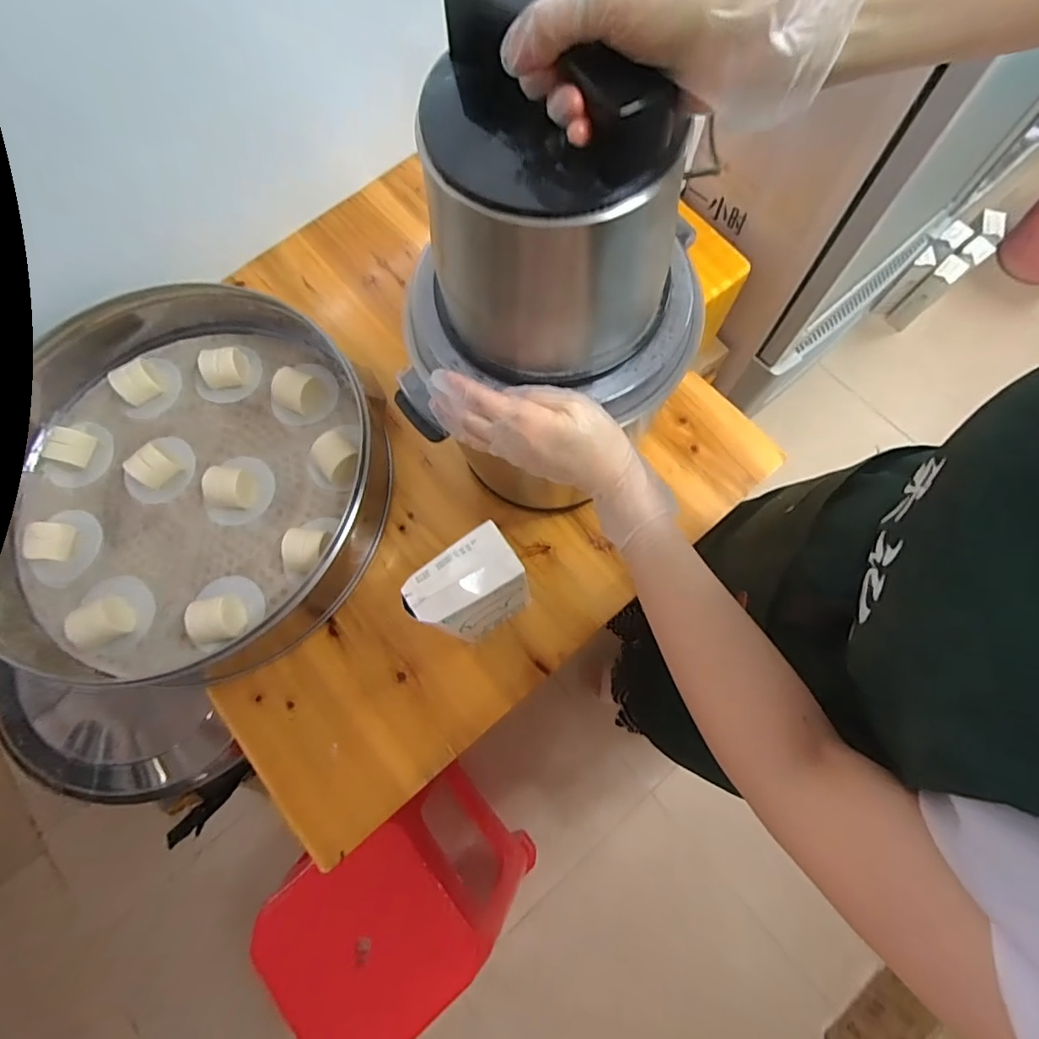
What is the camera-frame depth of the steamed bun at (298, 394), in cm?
70.2
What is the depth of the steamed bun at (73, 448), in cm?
69.0
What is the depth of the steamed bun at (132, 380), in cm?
70.5
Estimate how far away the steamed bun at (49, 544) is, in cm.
65.0
